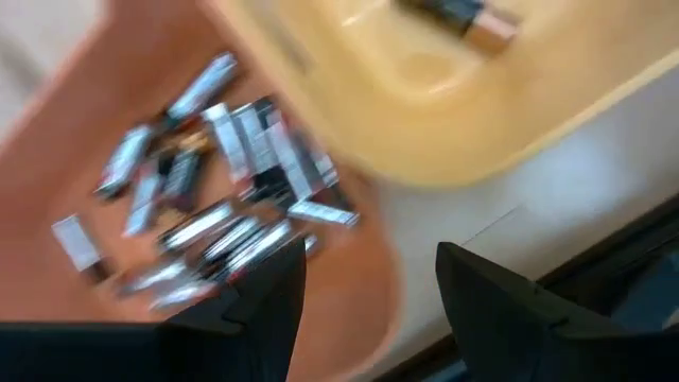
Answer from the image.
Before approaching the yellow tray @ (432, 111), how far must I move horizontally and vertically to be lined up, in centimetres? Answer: right by 2.7 cm, then up by 3.7 cm
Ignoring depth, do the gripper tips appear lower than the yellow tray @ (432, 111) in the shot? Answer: yes
